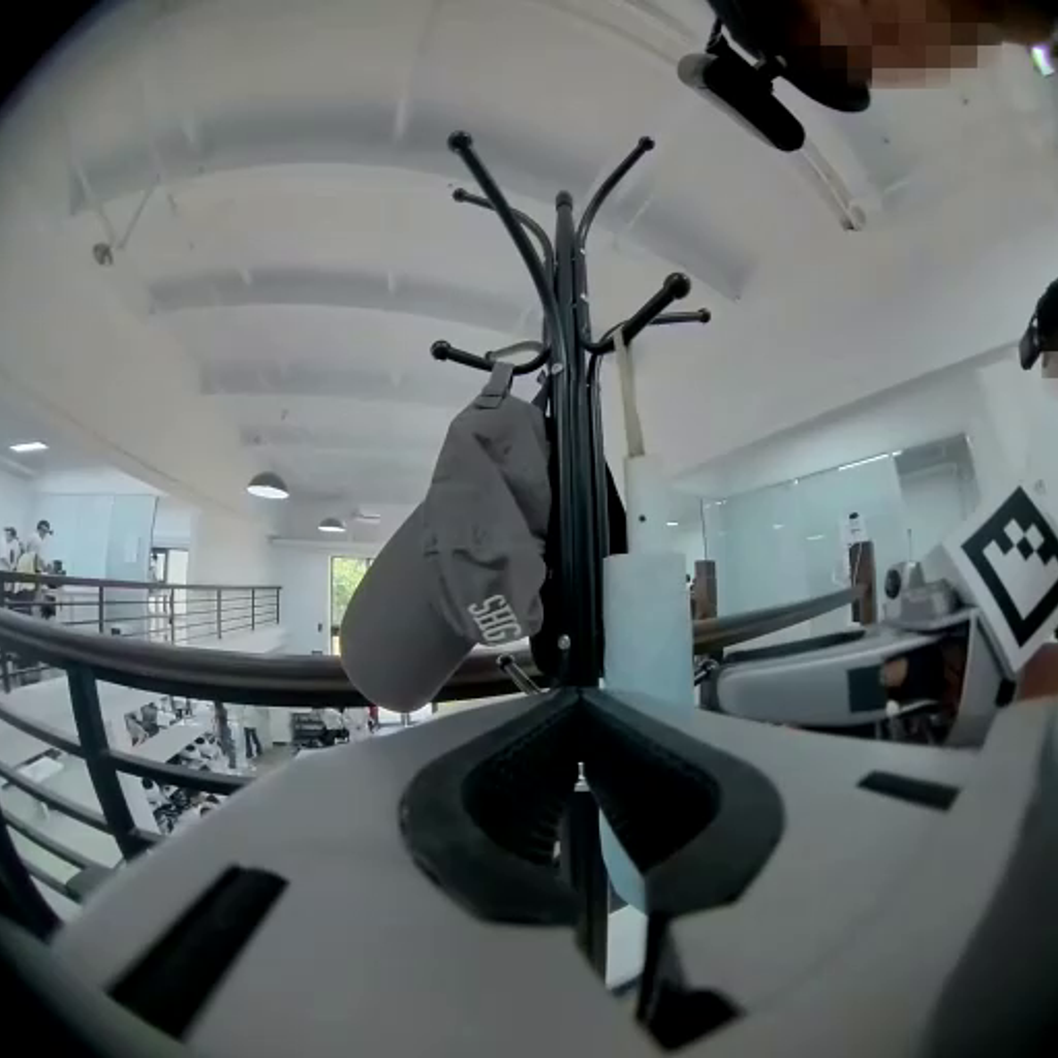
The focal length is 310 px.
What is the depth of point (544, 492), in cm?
24.1
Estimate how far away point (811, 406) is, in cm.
187.4
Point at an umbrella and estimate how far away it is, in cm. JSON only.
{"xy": [645, 623], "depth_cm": 18.9}
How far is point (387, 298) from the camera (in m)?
2.277
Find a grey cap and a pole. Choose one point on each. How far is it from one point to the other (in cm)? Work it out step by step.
Grey cap: at (461, 546), depth ≈ 18.6 cm
Pole: at (573, 455), depth ≈ 26.0 cm
Difference across the image ≈ 10.0 cm
Depth difference = 26.0 - 18.6 = 7.4 cm
Distance = √(difference across the image² + depth difference²) = √(10.0² + 7.4²) = 12.4 cm
